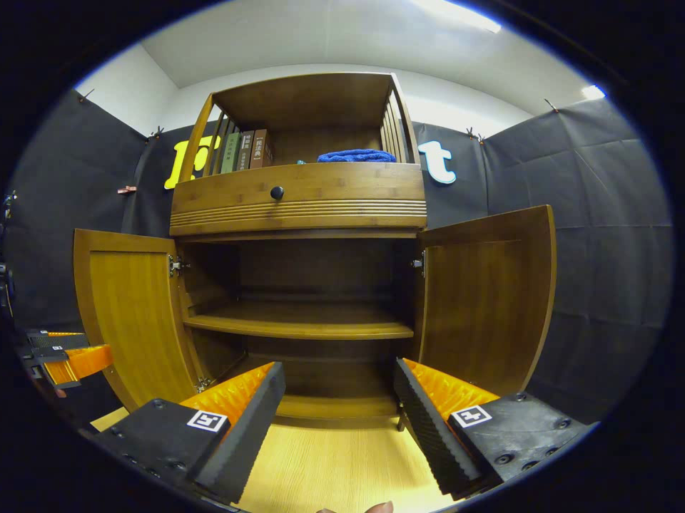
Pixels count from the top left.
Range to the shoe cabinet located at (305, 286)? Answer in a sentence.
The camera sees the shoe cabinet located at (305, 286) at a depth of 0.315 m.

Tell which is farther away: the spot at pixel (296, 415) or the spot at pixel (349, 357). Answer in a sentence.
Of the two, the spot at pixel (296, 415) and the spot at pixel (349, 357), the farther is the spot at pixel (349, 357).

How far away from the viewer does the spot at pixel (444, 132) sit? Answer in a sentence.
As far as I can tell, the spot at pixel (444, 132) is 0.421 m from the camera.

